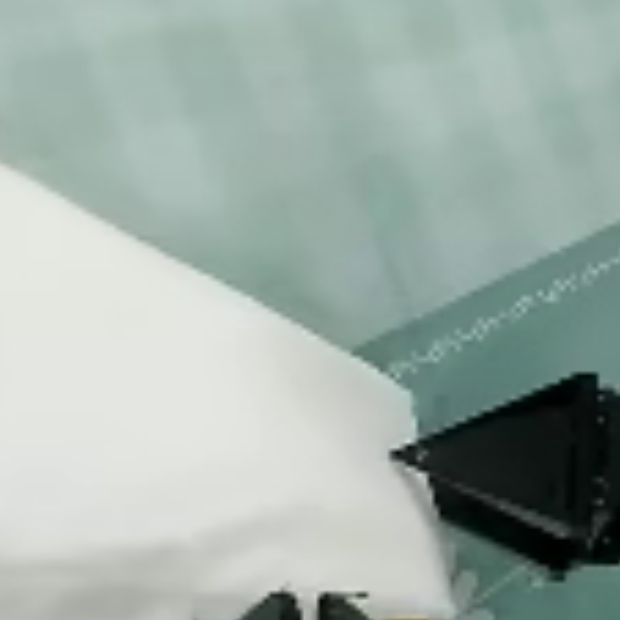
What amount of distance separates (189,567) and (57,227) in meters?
0.137

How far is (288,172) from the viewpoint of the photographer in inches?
23.29

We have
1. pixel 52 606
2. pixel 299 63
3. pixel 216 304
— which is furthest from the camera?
pixel 299 63

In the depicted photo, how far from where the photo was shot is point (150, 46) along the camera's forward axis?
560 millimetres

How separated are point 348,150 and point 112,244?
150 mm

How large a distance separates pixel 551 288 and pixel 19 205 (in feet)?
1.007

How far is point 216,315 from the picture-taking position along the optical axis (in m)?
0.528

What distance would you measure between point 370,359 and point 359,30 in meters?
0.163

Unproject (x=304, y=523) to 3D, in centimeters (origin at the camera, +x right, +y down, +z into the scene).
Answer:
(-0.2, 8.5, 51.7)

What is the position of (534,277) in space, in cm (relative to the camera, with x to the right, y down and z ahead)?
(11.7, -1.7, 68.7)

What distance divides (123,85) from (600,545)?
0.263 meters

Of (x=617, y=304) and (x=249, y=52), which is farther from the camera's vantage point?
(x=617, y=304)

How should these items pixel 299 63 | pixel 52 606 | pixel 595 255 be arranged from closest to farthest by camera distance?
pixel 52 606, pixel 299 63, pixel 595 255

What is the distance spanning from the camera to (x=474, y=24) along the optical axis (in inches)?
27.77

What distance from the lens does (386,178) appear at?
24.92 inches

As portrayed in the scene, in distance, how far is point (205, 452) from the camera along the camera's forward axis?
19.69 inches

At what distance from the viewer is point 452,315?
2.096ft

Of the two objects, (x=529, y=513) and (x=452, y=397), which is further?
(x=452, y=397)

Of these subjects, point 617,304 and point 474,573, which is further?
point 617,304

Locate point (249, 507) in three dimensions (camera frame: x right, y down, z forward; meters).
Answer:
(-0.023, 0.076, 0.504)

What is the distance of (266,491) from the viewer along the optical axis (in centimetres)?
51.0

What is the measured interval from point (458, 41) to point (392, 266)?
143mm

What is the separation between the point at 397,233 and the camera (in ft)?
2.059
